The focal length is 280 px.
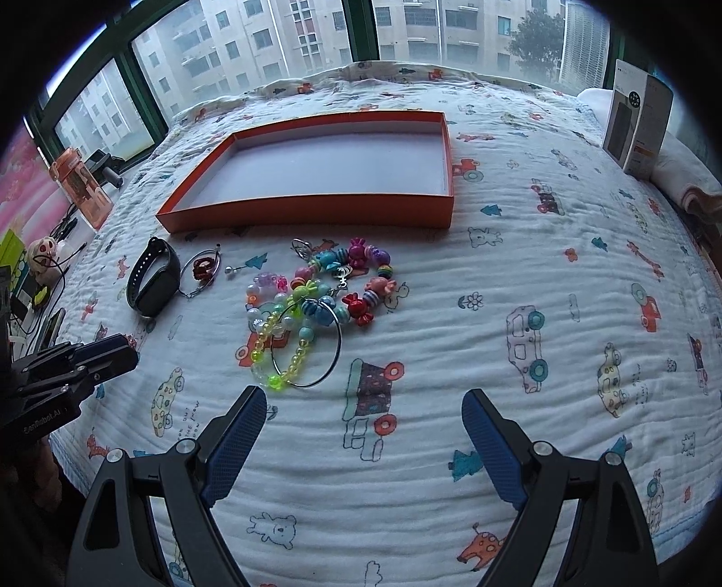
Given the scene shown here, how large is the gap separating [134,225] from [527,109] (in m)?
0.672

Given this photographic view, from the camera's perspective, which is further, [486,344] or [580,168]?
[580,168]

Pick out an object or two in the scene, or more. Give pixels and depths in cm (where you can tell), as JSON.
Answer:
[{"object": "orange bottle", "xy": [81, 190]}, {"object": "folded towel", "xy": [690, 176]}, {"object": "white quilted bedspread", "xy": [518, 235], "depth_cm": 18.5}, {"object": "small plush toy", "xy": [43, 252]}]

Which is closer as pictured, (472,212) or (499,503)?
(499,503)

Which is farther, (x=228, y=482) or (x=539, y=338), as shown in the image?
(x=539, y=338)

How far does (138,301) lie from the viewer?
0.578 feet

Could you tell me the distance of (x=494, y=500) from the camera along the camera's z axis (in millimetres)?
101

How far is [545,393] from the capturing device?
0.410 feet

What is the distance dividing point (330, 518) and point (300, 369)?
8.5 cm

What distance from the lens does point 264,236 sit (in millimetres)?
220

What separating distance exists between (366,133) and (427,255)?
0.727 feet

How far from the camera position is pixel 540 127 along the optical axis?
0.290 m

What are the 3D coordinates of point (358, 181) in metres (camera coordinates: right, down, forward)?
(-0.004, -0.123, 0.240)

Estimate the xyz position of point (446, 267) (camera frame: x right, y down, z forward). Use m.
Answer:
(0.056, -0.030, 0.179)

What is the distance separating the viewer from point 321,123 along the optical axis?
30.1cm

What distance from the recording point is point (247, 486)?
0.119 metres

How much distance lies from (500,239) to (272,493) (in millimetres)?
223

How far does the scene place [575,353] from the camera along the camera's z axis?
132mm
